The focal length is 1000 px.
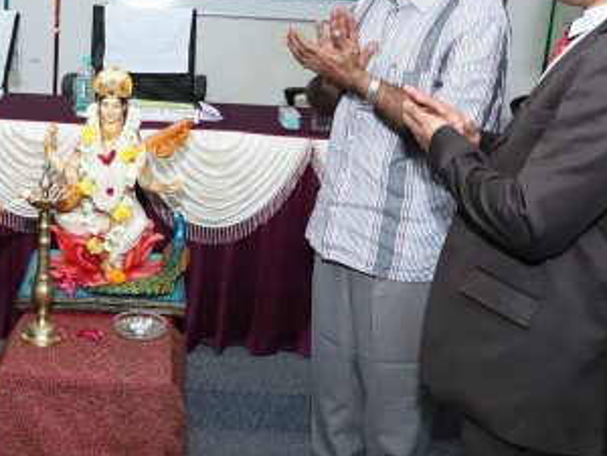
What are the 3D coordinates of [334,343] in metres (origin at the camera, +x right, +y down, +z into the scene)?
(0.07, 0.26, 2.33)

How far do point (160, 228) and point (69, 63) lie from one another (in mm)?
2446

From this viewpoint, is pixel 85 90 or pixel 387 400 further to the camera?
pixel 85 90

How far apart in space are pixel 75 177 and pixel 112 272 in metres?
0.25

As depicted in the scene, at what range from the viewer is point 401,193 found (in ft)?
6.99

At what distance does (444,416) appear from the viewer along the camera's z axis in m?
3.10

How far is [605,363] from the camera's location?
59.5 inches

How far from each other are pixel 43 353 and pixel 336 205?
710 mm

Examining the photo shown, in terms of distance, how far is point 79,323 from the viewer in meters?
2.18

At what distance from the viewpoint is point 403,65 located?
6.99ft

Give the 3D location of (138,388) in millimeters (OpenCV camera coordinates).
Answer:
(-326, 317, 1964)

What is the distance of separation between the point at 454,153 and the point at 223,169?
1554 millimetres

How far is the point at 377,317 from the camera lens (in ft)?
7.19

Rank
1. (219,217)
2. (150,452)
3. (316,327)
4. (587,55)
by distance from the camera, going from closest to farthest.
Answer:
(587,55), (150,452), (316,327), (219,217)

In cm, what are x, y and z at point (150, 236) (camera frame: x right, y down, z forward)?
(-37, 2, 241)

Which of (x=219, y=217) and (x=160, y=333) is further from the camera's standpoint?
(x=219, y=217)

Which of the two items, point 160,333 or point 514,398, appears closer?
point 514,398

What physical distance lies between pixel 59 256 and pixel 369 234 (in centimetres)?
75

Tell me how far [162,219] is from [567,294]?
1756mm

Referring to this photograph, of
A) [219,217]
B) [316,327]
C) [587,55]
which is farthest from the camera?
[219,217]

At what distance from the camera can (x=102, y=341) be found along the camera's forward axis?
2095 mm

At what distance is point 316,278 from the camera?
7.79 ft

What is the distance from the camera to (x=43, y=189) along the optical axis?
82.4 inches
